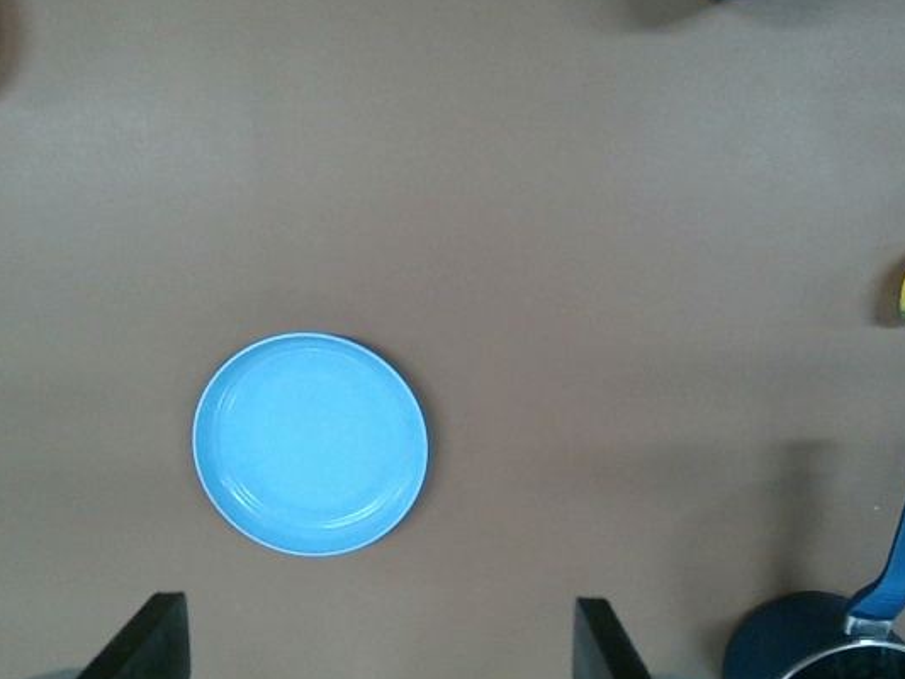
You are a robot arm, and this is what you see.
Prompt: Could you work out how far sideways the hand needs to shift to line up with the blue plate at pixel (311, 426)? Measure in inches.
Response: 3.5 to the left

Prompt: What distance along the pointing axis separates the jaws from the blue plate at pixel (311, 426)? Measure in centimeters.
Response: 40.5

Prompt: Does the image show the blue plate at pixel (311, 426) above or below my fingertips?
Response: above

